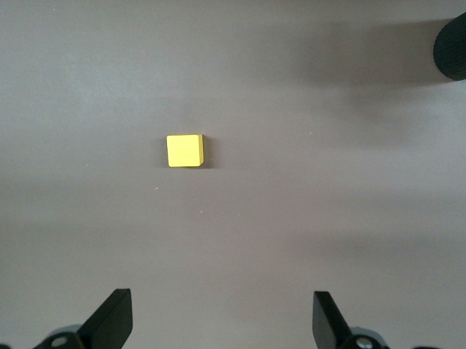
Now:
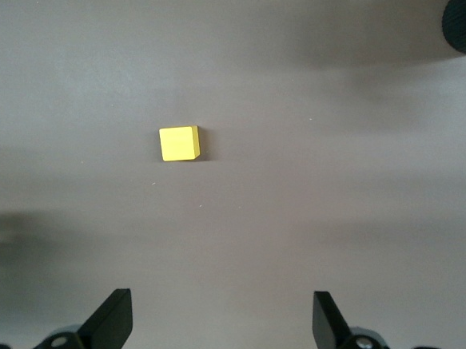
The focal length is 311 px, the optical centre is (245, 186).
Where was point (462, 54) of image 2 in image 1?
[451, 80]
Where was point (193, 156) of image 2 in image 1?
[197, 164]
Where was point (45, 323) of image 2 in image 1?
[37, 324]
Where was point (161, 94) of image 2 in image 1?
[169, 103]
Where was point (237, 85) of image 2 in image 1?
[243, 98]
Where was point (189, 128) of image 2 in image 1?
[196, 137]
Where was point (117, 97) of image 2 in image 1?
[125, 103]
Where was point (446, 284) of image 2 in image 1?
[432, 294]
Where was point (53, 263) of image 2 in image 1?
[51, 264]
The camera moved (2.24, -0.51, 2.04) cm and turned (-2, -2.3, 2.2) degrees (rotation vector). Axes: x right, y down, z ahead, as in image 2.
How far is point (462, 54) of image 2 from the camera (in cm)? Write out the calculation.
Match in image 1: (451, 80)
Lens distortion: small
With the camera's turn undone = (451, 80) rotated by (2, 2.3, -2.2) degrees = (468, 56)
Shift in x = 468 − 462 = 6 px, too small to triangulate
Depth by eye ≈ 45.2 cm
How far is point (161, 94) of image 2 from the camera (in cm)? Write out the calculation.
Match in image 1: (169, 103)
Lens distortion: small
With the camera's turn undone = (169, 103) rotated by (2, 2.3, -2.2) degrees = (178, 95)
Shift in x = 178 − 161 = 17 px
Pixels from centre = 178 − 245 = -67 px
Depth = (focal length × move right − pixels from centre × move ahead) / shift = (311 × 2.24 − (-67) × 2.04) / 17 = (696.64 − (-136.68)) / 17 = 833.32 / 17 = 49.0 cm
